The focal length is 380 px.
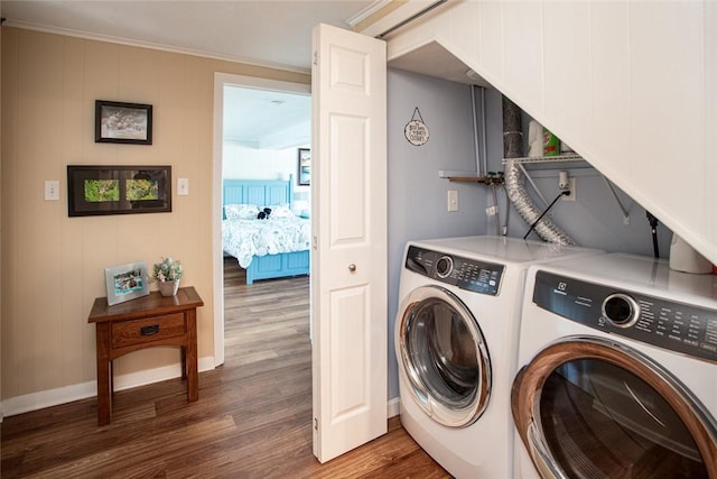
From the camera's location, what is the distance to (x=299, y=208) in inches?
312

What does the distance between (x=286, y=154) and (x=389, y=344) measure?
6.84 m

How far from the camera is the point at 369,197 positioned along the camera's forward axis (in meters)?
1.92

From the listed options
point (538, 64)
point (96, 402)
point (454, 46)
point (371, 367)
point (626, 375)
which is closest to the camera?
point (626, 375)

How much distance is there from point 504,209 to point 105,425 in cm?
263

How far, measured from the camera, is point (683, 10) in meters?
0.97

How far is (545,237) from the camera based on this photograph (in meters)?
2.02

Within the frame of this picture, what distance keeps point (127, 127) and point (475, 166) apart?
224 centimetres

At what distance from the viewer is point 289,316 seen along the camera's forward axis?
400cm

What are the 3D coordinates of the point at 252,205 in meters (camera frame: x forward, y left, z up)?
(7.42, 2.05, 0.65)

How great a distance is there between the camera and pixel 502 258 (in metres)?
1.51

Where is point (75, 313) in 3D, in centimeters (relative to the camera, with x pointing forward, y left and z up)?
(239, 176, -46)

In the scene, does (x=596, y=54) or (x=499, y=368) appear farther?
(x=499, y=368)

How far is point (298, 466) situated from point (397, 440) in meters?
0.52

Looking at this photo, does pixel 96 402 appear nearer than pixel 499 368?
No

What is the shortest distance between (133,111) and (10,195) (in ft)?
2.73

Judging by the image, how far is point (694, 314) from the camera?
3.02 feet

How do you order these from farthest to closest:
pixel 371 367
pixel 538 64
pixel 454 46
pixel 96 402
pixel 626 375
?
pixel 96 402 → pixel 371 367 → pixel 454 46 → pixel 538 64 → pixel 626 375

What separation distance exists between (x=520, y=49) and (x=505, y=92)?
15cm

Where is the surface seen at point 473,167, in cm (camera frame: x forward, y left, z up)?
(244, -73, 46)

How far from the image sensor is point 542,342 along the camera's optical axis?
126 cm

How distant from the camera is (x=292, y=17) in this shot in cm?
211

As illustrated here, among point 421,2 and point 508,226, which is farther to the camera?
point 508,226
